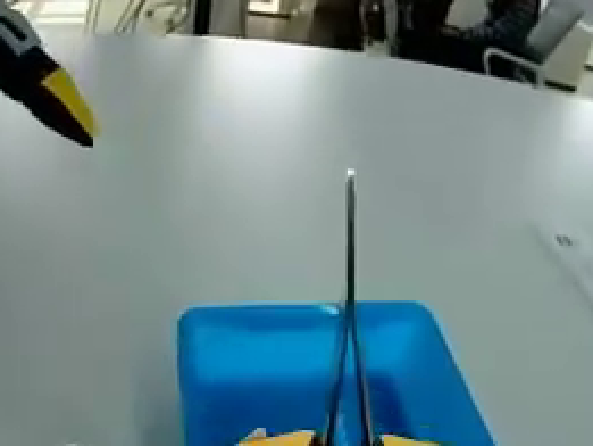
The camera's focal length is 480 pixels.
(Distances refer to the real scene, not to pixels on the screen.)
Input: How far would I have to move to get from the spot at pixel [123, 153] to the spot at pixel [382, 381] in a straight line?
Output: Roughly 287 millimeters
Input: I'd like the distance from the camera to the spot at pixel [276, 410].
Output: Roughly 228 millimeters
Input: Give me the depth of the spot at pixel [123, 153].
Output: Roughly 398 millimeters
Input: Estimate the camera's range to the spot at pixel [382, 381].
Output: Roughly 247 millimeters
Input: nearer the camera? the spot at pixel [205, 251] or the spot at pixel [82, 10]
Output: The spot at pixel [205, 251]
